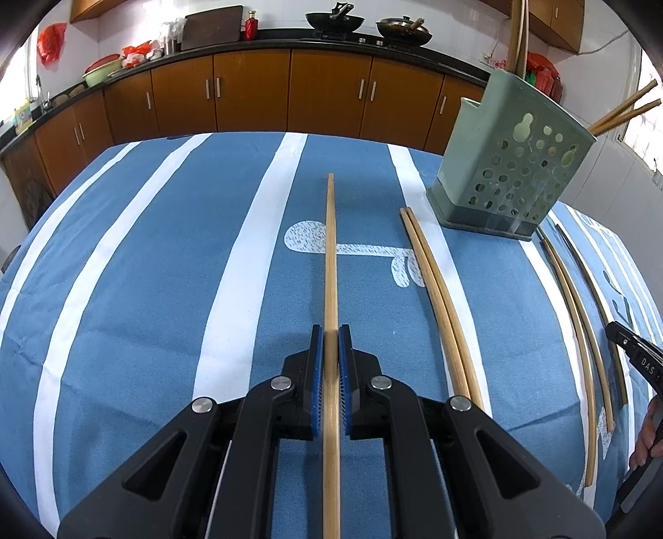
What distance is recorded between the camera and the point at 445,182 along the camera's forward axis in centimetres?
20.0

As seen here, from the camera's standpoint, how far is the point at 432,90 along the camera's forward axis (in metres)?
0.98

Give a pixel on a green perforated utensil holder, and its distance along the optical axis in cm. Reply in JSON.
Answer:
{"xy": [510, 166], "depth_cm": 15.3}

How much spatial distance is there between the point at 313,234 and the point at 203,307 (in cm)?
8.9

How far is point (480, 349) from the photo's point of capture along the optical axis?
13.3cm

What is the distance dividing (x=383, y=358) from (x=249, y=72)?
1.30 metres

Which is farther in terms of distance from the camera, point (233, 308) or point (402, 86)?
point (402, 86)

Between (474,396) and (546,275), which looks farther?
(546,275)

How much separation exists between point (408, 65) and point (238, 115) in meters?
0.88

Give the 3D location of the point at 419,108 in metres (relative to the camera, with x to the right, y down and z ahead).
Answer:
(0.454, -0.828, 1.070)

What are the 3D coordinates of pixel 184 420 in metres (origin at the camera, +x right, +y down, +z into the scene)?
(-0.043, 0.044, 0.056)

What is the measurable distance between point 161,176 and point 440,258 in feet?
0.90

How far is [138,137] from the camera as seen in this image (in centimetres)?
103.4

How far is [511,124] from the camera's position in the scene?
0.12m

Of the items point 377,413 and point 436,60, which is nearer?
point 377,413

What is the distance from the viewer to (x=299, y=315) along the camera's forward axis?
136mm

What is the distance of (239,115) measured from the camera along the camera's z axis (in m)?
1.07

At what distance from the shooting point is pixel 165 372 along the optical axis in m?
0.10

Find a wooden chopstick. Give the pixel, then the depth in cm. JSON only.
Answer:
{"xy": [330, 249], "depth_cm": 16.2}
